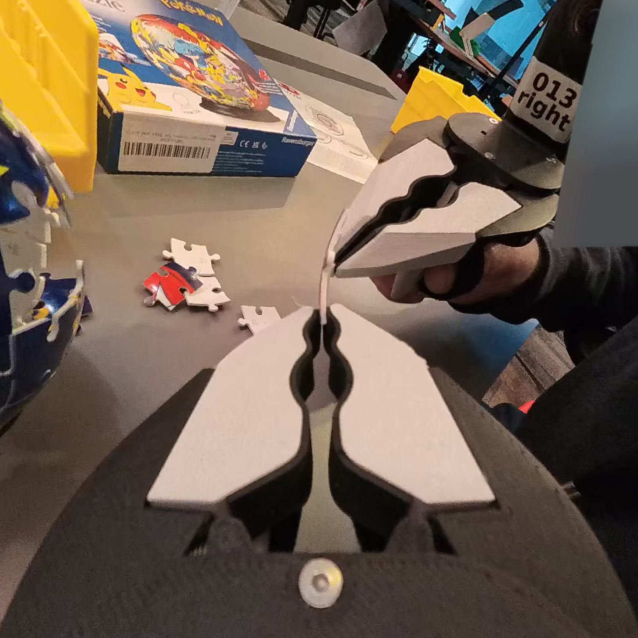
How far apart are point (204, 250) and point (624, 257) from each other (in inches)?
12.85

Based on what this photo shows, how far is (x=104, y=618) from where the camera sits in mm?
44

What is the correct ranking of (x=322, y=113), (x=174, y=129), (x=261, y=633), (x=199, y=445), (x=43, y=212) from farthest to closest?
1. (x=322, y=113)
2. (x=174, y=129)
3. (x=43, y=212)
4. (x=199, y=445)
5. (x=261, y=633)

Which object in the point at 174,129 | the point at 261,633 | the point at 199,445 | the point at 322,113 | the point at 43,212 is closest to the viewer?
the point at 261,633

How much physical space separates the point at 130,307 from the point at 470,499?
20.2 cm

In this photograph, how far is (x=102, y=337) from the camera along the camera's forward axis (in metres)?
0.187

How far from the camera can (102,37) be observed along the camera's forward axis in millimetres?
266

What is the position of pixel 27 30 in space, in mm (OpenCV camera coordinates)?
(-156, -154, 201)

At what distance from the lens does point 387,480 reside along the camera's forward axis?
0.212 ft

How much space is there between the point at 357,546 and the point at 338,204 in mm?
335

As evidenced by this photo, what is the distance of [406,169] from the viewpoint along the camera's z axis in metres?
0.176

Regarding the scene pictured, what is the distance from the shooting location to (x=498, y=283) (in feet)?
0.790

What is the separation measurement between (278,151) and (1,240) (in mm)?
301

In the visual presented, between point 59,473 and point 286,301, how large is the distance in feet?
0.552

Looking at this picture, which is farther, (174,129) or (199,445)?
(174,129)

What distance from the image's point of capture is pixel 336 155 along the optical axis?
1.593 ft

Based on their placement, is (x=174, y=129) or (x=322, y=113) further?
(x=322, y=113)

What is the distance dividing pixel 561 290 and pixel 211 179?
30.2 centimetres

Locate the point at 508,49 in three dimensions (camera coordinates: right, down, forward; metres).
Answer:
(2.373, -3.348, 4.581)

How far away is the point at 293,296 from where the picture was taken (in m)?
0.278

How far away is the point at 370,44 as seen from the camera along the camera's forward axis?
3361 millimetres

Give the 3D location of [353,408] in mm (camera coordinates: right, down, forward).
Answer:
(8, 21, 81)

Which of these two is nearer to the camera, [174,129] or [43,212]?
[43,212]
